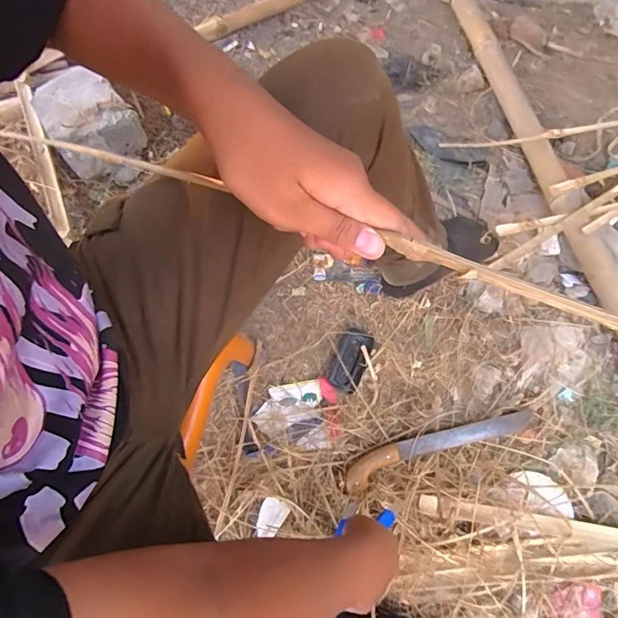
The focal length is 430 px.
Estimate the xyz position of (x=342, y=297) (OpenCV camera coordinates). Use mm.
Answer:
(61, -21, 784)

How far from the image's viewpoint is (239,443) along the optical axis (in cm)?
68.8

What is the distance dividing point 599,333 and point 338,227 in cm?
71.0

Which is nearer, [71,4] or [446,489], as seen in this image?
[71,4]

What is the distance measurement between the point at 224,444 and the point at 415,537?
1.051ft

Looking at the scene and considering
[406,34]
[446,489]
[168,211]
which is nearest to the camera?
[168,211]

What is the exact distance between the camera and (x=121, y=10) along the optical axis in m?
0.30

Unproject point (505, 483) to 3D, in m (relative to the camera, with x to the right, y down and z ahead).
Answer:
(0.304, 0.271, 0.673)

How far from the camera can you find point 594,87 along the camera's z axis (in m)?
0.95

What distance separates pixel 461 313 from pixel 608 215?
1.103ft

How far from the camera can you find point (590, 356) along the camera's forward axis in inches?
29.89

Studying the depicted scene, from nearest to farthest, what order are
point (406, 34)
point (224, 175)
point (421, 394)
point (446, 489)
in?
1. point (224, 175)
2. point (446, 489)
3. point (421, 394)
4. point (406, 34)

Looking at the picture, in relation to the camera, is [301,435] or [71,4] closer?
[71,4]

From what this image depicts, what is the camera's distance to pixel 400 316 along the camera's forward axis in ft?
2.59

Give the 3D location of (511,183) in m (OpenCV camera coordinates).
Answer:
(0.413, -0.256, 0.888)

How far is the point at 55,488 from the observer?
0.964 feet

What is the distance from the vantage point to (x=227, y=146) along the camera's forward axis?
0.25 m

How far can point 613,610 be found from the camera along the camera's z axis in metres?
0.65

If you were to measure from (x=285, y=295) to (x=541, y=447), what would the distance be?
494mm

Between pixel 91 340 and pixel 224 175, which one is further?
pixel 91 340

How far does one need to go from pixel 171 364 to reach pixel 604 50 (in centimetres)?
117.6

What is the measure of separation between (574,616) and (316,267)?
0.67 m

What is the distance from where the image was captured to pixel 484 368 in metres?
0.75
